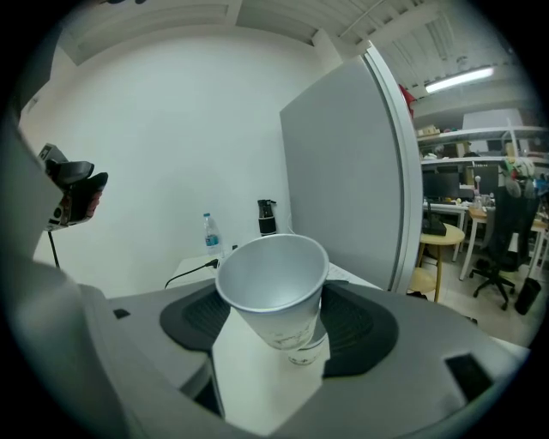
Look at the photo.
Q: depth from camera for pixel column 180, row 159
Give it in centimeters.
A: Its depth is about 56 centimeters.
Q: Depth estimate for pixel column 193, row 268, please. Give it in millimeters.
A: It's 507 millimeters away.
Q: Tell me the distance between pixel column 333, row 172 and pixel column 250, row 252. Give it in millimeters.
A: Looks like 462 millimeters.
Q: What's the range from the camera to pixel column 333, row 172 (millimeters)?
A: 445 millimeters, roughly.
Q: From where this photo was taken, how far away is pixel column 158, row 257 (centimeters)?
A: It's 55 centimeters away.
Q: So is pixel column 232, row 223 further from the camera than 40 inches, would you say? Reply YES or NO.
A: NO
